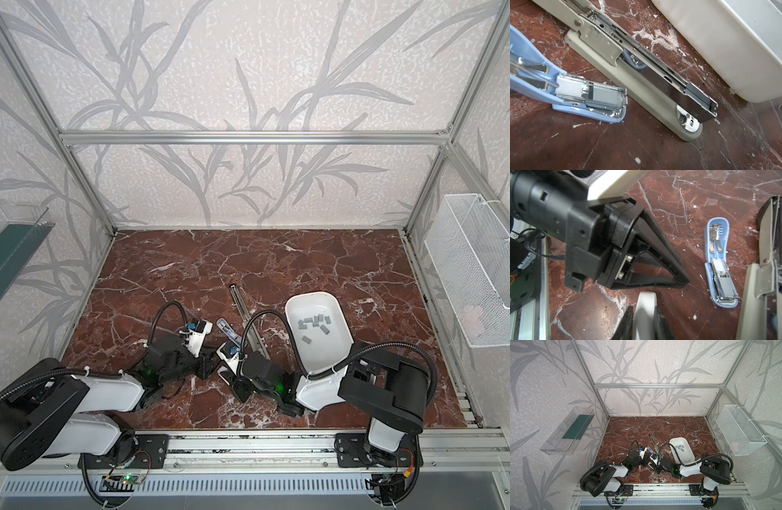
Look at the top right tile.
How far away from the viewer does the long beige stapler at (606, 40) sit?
Approximately 14.6 centimetres
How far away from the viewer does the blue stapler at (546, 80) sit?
Approximately 11.0 centimetres
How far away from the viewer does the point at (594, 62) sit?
Approximately 15.8 centimetres
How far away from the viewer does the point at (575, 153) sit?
Approximately 12.3 centimetres
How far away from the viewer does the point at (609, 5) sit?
Approximately 20.8 centimetres
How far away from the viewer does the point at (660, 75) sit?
Approximately 15.9 centimetres
